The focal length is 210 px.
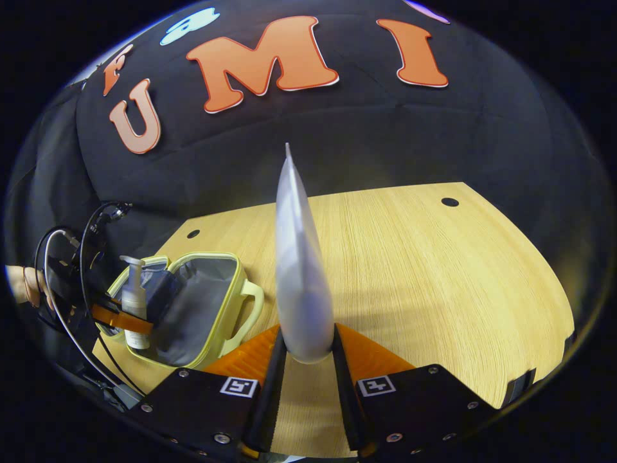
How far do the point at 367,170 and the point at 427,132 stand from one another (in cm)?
23.8

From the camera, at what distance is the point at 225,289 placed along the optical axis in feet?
1.25

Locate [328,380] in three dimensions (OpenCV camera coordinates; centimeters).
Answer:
(2.8, 22.4, 20.7)

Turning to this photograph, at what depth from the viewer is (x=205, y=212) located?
2.428 feet

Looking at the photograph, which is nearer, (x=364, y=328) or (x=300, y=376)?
(x=300, y=376)

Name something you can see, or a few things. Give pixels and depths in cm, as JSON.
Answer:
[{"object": "white squeeze tube", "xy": [297, 270], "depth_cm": 9.6}, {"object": "suitcase", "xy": [200, 302], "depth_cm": 36.2}, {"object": "wooden table", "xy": [437, 289], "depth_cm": 29.2}]

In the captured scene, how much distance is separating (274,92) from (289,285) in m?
0.54

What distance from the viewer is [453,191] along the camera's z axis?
1.760ft

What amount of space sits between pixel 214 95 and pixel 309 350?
629mm

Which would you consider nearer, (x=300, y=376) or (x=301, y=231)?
(x=301, y=231)

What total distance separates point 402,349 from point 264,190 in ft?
2.03

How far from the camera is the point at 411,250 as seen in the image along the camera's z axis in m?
0.39

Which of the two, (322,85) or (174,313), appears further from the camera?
(322,85)

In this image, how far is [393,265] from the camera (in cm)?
36.6

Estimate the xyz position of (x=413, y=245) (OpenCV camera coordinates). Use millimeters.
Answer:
(223, 32, 397)

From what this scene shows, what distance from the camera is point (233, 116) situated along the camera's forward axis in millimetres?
453

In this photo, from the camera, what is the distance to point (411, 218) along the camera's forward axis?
1.562ft

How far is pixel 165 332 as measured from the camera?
28.9 cm
